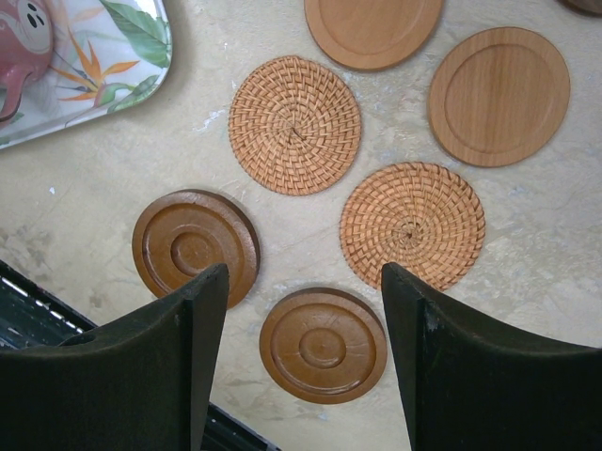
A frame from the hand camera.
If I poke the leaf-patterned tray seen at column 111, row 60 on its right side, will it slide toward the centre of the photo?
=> No.
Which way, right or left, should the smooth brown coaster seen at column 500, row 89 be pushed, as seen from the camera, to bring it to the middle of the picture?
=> Left.
